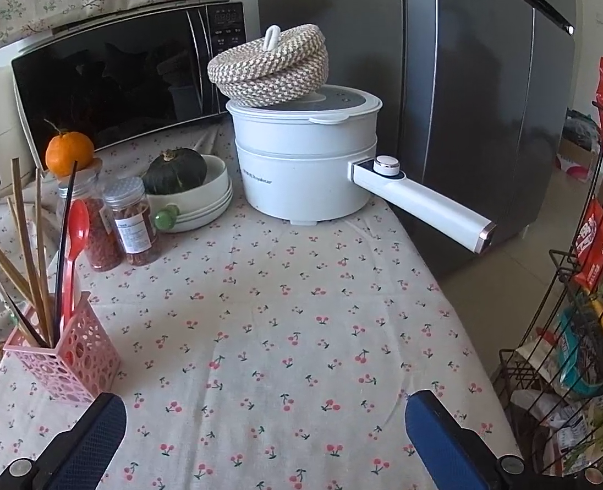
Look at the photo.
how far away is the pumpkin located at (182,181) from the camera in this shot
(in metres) 0.490 m
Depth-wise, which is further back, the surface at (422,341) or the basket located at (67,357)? The surface at (422,341)
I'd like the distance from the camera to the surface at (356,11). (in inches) 21.6 in
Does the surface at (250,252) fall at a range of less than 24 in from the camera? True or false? True
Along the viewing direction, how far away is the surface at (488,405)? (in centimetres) 27.4 cm
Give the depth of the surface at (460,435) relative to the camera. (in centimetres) 7.4 cm
